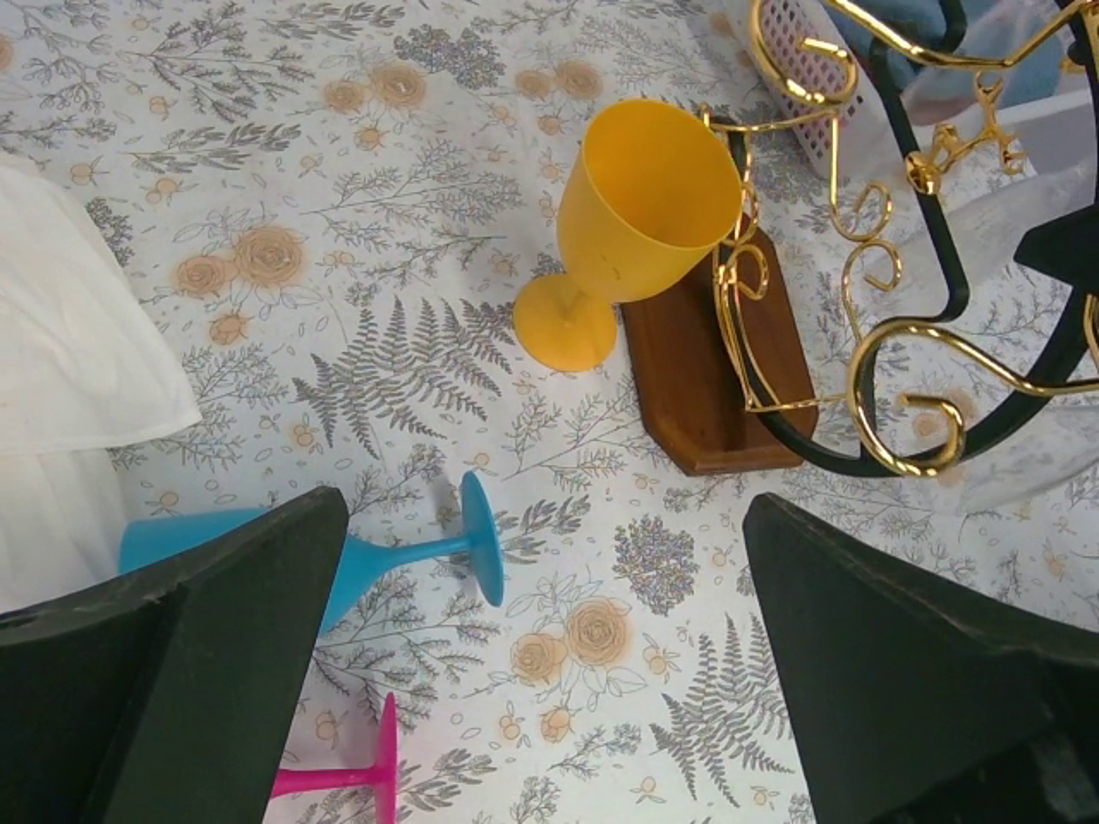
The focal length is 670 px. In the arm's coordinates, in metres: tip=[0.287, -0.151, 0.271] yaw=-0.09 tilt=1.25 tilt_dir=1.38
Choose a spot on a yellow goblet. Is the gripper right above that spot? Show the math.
Yellow goblet: at (649, 201)
Spot straight below the gripper: (418, 605)
Offset right in the picture ≈ 0.102 m
Offset up in the picture ≈ 0.209 m
Picture right, in the arm's axes = (cos(yaw), sin(yaw)) = (cos(-0.09), sin(-0.09)) = (0.996, -0.090)
Picture up, in the arm's axes = (-sin(yaw), cos(yaw)) = (0.090, 0.996)
Move = offset right * picture right + offset up * picture up = 0.102 * (0.996, -0.090) + 0.209 * (0.090, 0.996) = (0.120, 0.199) m
Goal = tip + move = (0.287, -0.151) + (0.120, 0.199) = (0.407, 0.048) m
Length of the move = sqrt(0.120^2 + 0.199^2) = 0.232 m
Lined up (within 0.02 m)? 0.232 >= 0.02, so no
